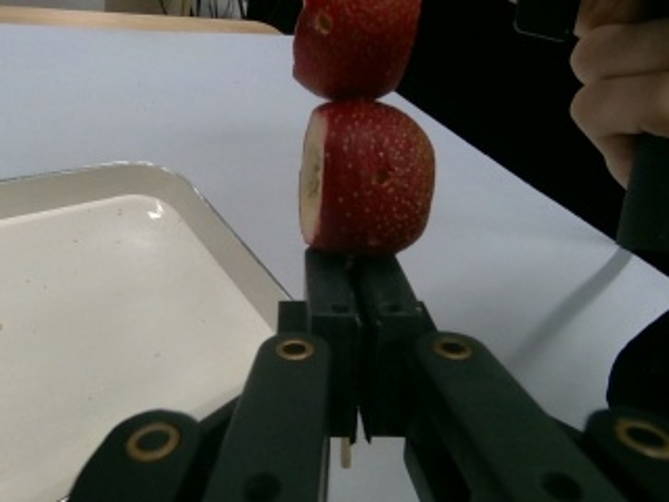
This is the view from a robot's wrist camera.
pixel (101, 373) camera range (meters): 0.167
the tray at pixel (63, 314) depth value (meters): 0.178
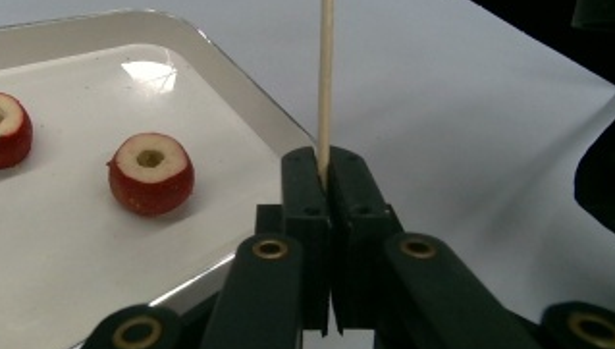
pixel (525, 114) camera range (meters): 0.306
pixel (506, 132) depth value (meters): 0.282
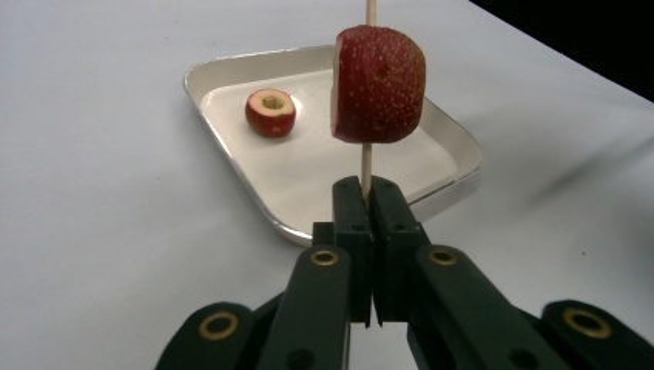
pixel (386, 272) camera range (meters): 0.075
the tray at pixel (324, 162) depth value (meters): 0.195
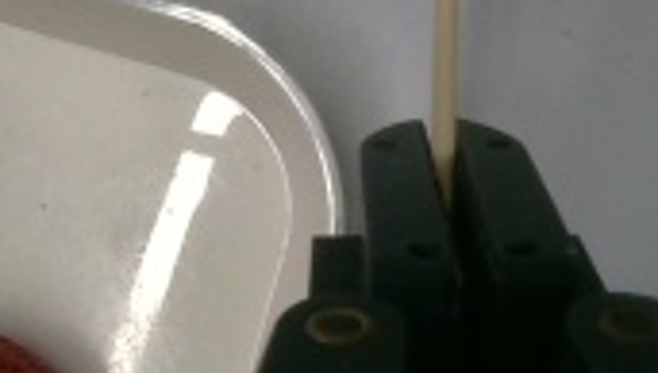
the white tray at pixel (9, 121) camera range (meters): 0.131
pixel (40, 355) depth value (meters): 0.133
